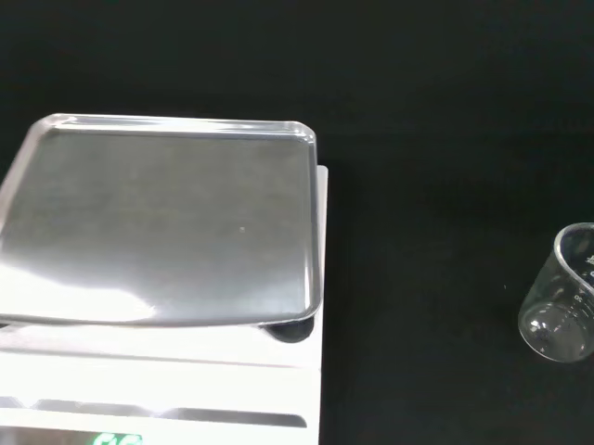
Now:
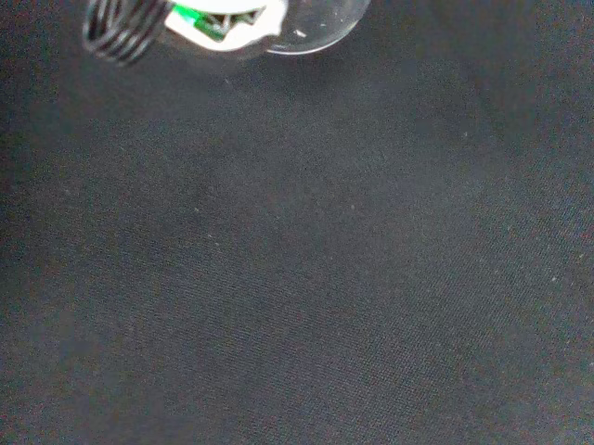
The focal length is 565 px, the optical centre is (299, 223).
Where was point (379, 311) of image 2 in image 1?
out of view
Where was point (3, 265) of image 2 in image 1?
[342, 400]
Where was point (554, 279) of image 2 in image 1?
out of view
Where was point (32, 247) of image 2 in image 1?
[357, 394]
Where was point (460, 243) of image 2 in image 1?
out of view
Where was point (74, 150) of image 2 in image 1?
[382, 345]
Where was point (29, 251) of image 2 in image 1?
[355, 396]
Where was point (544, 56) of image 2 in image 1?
out of view
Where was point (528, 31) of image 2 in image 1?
out of view
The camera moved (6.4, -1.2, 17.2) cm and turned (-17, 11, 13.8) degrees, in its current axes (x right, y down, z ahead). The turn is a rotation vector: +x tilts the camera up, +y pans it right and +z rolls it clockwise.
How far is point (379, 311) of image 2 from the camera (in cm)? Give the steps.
Same point in image 1: out of view, so can't triangulate
Depth by eye ≈ 18.1 cm
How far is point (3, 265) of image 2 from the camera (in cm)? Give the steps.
Same point in image 1: (342, 400)
Lens distortion: small
Corrected for the turn = (342, 400) rotated by (17, -11, -13.8) degrees = (253, 226)
Shift in x = 253 − 3 = 250 px
Pixels from centre = 253 − 299 = -46 px
Depth = (focal length × move right − pixels from centre × move ahead) / shift = (565 × 6.4 − (-46) × 17.2) / 250 = (3616 − (-791.2)) / 250 = 4407.2 / 250 = 17.6 cm
